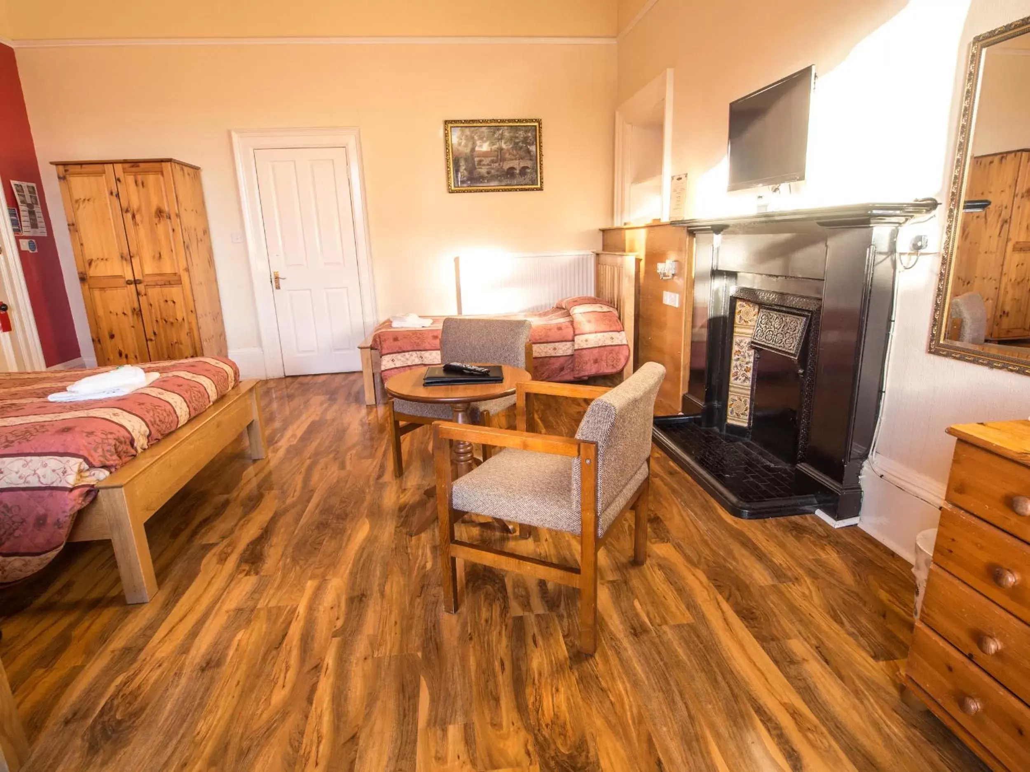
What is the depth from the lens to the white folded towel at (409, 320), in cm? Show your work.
Edge pixels: (390, 320), (432, 320)
Real span parallel to the image plane ≈ 34.7 cm
Span in the image = 432 - 390 = 42 px
Focal length ≈ 570 px
Depth = focal length × real span / span in the image = 570 × 34.7 / 42 = 470.9 cm
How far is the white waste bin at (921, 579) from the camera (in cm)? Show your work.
Edge pixels: (931, 528), (915, 619)
Real span parallel to the image plane ≈ 27.6 cm
Span in the image = √((931 - 915)² + (619 - 528)²) = 92 px
Depth = focal length × real span / span in the image = 570 × 27.6 / 92 = 171.0 cm
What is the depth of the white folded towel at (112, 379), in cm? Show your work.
Edge pixels: (66, 388), (146, 377)
Real span parallel to the image plane ≈ 35.0 cm
Span in the image = √((146 - 66)² + (388 - 377)²) = 81 px
Depth = focal length × real span / span in the image = 570 × 35.0 / 81 = 246.3 cm
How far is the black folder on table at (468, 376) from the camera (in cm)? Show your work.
Edge pixels: (423, 376), (503, 373)
Real span parallel to the image plane ≈ 35.9 cm
Span in the image = √((503 - 423)² + (376 - 373)²) = 80 px
Depth = focal length × real span / span in the image = 570 × 35.9 / 80 = 255.8 cm
